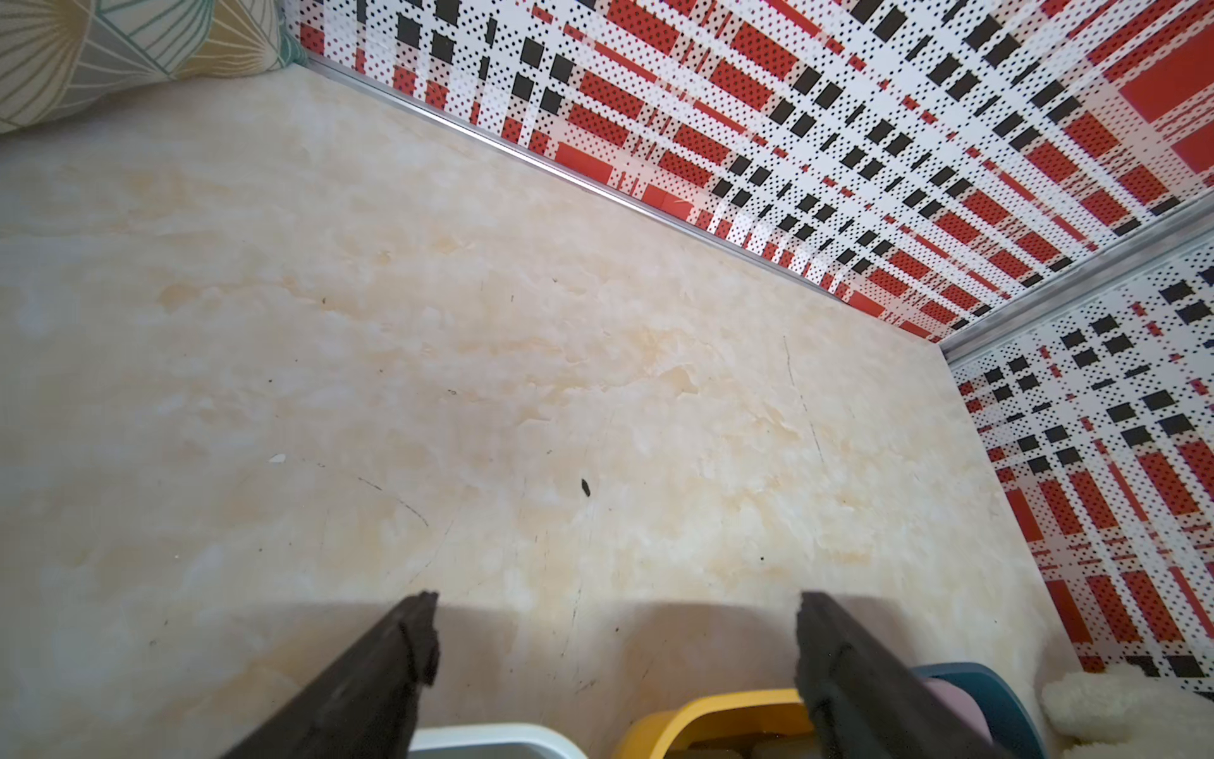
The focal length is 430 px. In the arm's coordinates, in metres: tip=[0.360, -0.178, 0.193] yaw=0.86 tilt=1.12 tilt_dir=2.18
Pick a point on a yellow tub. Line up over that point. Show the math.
Yellow tub: at (676, 723)
Going straight down, the gripper lands at: (462, 653)
Error right in the picture ~ 0.092 m
Error up in the picture ~ -0.027 m
Picture right, in the arm's axes = (cos(yaw), sin(yaw)) = (cos(0.86), sin(0.86)) = (0.652, 0.758)
Picture up, in the arm's axes = (-sin(yaw), cos(yaw)) = (-0.758, 0.652)
Move = error right * picture right + error up * picture up = 0.092 * (0.652, 0.758) + (-0.027) * (-0.758, 0.652) = (0.080, 0.052) m
Target = tip + move = (0.360, -0.178) + (0.080, 0.052) = (0.440, -0.126) m
Length of the move = sqrt(0.080**2 + 0.052**2) = 0.095 m
Lined up before the move (within 0.02 m)? 0.095 >= 0.02, so no
